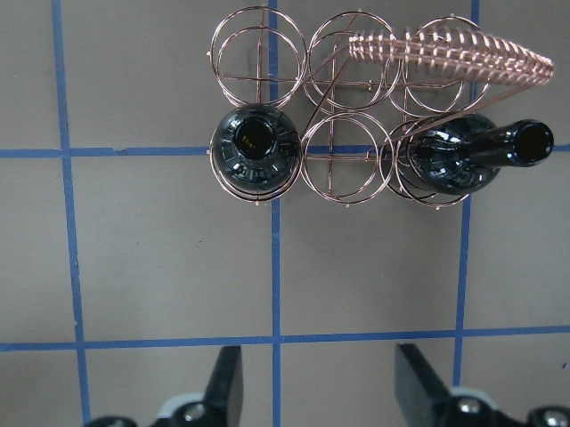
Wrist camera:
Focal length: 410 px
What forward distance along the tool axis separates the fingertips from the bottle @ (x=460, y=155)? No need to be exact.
Roughly 17 centimeters.

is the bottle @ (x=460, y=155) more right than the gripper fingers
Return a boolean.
true

